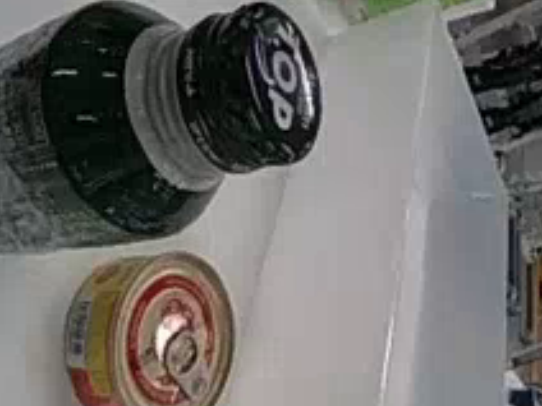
Query: How much more distant than the black cap at x=246, y=88 is point x=149, y=223? Report lengths in inches. (Use "None" if it's out of view.)
Result: 1.0
Query: Where in the image do you see the round tin, and how far from the camera (in inches)? (Use "None" if it's out of view.)
Result: x=152, y=345, 8.9 inches
